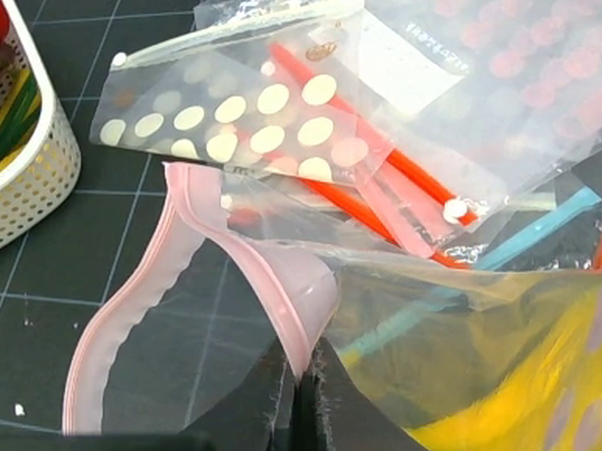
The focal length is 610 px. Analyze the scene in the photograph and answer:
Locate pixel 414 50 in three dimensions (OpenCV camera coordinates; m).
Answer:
(0.096, -0.146, 0.525)

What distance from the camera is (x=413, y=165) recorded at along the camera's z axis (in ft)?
1.501

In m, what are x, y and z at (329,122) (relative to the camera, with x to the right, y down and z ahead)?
(0.022, -0.080, 0.484)

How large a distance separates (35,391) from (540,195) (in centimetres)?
42.2

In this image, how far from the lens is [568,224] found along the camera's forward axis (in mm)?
429

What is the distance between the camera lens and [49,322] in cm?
51.3

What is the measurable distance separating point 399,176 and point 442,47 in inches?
5.26

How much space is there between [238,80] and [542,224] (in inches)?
11.57

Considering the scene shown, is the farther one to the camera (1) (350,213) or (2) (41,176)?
(2) (41,176)

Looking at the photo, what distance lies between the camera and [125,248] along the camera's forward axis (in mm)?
528

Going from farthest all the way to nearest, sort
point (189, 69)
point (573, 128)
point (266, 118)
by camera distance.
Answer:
point (189, 69), point (266, 118), point (573, 128)

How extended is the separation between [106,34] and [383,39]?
30.9 cm

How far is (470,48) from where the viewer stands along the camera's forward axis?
513 millimetres

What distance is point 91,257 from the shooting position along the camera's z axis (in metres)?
0.533

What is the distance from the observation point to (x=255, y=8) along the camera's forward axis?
60.0 cm

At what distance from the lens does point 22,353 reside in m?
0.505

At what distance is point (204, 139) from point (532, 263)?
0.283m

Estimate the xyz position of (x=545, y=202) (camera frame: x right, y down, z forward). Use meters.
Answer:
(0.176, -0.016, 0.439)

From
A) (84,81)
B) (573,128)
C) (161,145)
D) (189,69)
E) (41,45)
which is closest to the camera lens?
(573,128)

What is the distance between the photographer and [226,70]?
0.579m

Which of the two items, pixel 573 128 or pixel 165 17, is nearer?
pixel 573 128

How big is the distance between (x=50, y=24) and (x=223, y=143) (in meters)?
0.323

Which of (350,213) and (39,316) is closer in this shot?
(350,213)
